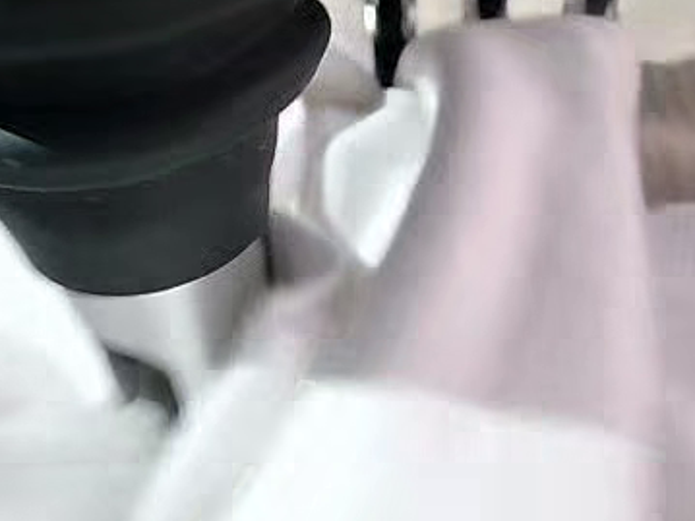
Am I right that the spot at (484,448) is closer to the camera than the spot at (57,97), or not? Answer yes or no. Answer: No.
Am I right that the spot at (548,427) is closer to the camera than the spot at (239,192), or not? Answer yes or no. Answer: No.
The spot at (208,258) — depth? Answer: Approx. 69 mm.
Estimate the camera's range to the spot at (169,250). Answer: Approx. 65 mm.
The spot at (217,188) closer than 30 mm to the lens? Answer yes or no. Answer: No.
